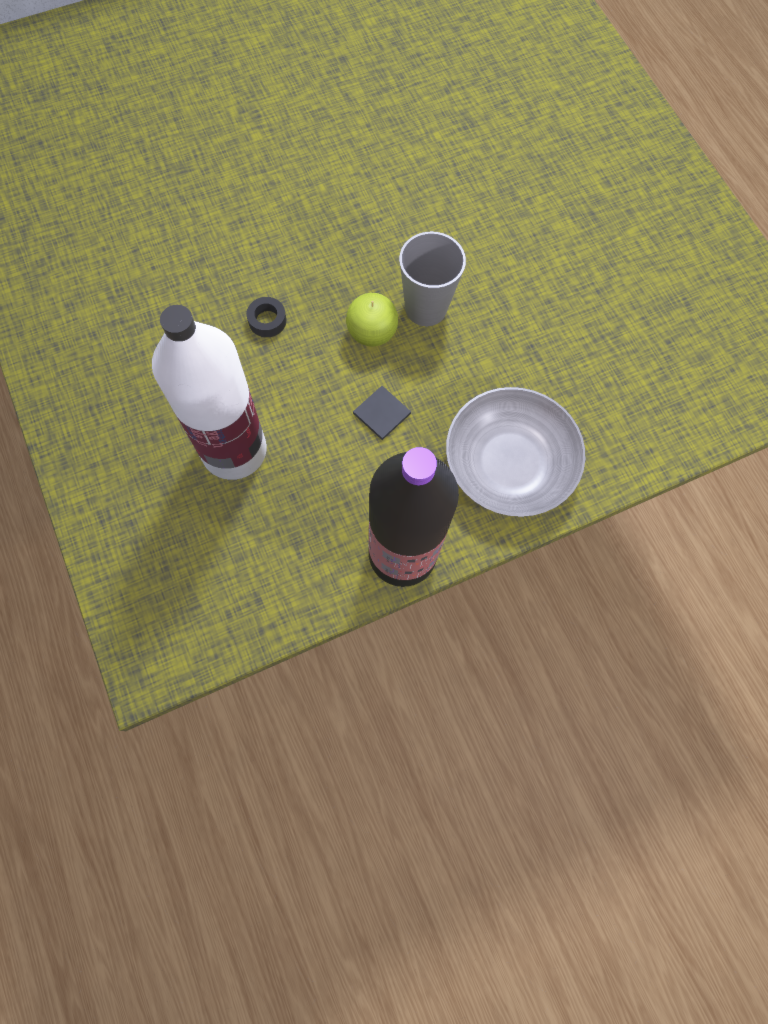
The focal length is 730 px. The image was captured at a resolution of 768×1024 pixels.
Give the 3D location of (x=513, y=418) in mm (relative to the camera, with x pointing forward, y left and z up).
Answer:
(990, -175, 127)

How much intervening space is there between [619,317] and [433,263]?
282 millimetres

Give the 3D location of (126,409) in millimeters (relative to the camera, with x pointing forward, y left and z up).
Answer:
(991, 349, 139)

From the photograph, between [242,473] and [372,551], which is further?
[242,473]

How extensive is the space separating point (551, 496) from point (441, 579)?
17.9 centimetres

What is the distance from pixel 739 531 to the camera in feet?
5.937

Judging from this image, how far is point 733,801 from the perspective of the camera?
161.5 cm

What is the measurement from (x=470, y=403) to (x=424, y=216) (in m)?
0.336

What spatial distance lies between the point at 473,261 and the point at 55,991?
1.604 metres

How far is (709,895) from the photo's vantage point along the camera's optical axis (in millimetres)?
1556

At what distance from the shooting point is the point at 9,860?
60.84 inches

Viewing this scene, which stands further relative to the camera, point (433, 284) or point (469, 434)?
point (433, 284)

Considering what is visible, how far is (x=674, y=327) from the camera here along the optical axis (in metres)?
1.051

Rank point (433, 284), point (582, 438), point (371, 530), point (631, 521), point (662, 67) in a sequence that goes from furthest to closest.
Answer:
point (662, 67) > point (631, 521) > point (433, 284) > point (582, 438) > point (371, 530)

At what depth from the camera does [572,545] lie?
1788 mm

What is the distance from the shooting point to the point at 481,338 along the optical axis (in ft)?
3.406

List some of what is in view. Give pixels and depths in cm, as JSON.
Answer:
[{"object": "cup", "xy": [433, 269], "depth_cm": 101.7}, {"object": "bowl", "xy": [515, 451], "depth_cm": 98.1}]

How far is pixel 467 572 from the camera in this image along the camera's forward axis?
932 mm
